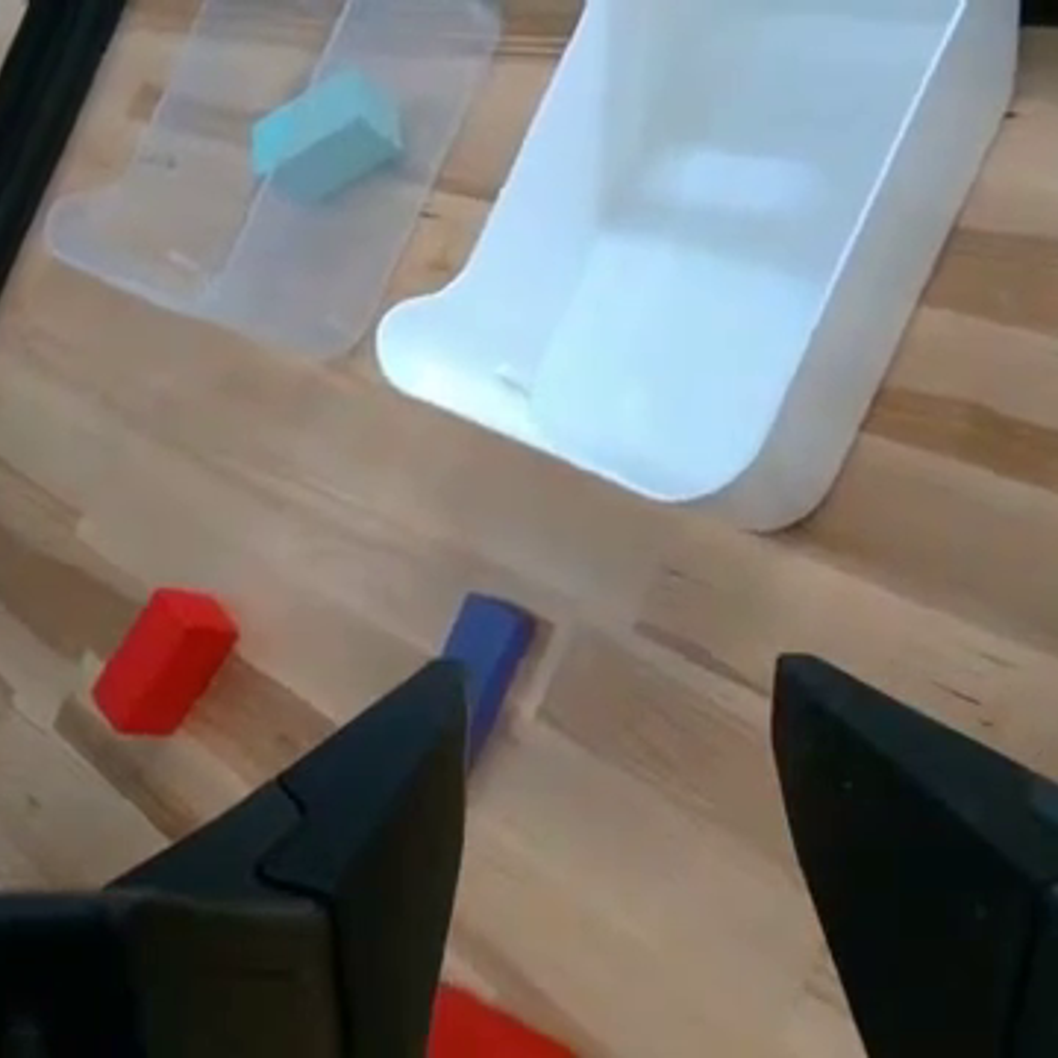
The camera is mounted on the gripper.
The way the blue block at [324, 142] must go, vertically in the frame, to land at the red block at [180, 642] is down.
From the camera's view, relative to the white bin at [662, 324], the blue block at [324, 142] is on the left.
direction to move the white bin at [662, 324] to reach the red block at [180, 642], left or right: left
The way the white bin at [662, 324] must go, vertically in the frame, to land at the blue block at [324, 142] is up.
